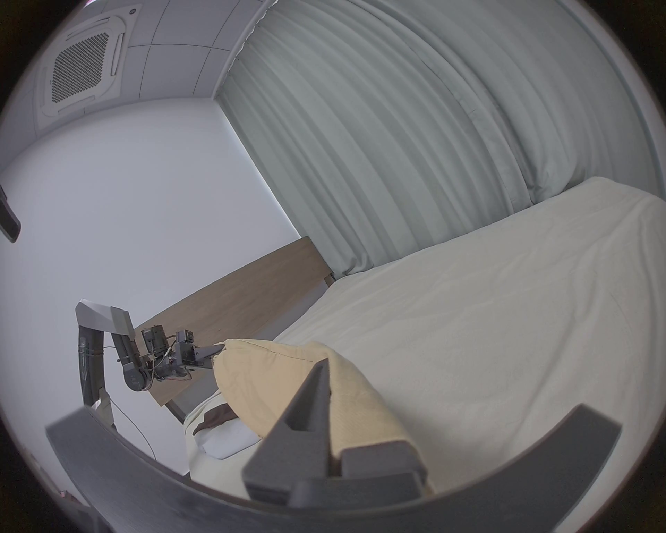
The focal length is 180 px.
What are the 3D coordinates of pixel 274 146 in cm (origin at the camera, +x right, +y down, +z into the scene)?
(-48.0, -99.7, 129.0)

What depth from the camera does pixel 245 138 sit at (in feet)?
4.545

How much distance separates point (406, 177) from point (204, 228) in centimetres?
133.9

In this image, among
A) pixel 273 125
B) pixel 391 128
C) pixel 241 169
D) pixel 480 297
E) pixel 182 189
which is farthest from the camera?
pixel 241 169

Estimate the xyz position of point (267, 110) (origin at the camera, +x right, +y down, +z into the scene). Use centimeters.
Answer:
(-54.8, -132.7, 117.6)

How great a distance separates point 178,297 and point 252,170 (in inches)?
49.41

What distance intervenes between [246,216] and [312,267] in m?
0.665

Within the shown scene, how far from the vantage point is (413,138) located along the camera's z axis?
0.802 m

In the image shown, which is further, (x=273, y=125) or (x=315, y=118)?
(x=273, y=125)

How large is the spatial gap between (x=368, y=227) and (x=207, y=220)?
1.145m

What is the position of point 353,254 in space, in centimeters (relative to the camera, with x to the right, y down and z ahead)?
(16.6, -9.4, 138.9)

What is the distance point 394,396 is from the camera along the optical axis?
0.301m

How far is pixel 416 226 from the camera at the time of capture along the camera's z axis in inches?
41.35

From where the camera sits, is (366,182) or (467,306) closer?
(467,306)

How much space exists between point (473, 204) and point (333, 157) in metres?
0.941

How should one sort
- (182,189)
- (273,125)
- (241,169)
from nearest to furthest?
1. (182,189)
2. (273,125)
3. (241,169)

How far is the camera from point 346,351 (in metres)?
0.551

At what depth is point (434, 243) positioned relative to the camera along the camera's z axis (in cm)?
101.8

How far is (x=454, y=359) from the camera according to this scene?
0.295 meters

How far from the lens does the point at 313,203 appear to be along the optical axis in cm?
135.4

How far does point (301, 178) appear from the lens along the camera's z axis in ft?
4.291

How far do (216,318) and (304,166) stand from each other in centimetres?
121.1

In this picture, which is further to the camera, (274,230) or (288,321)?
(274,230)
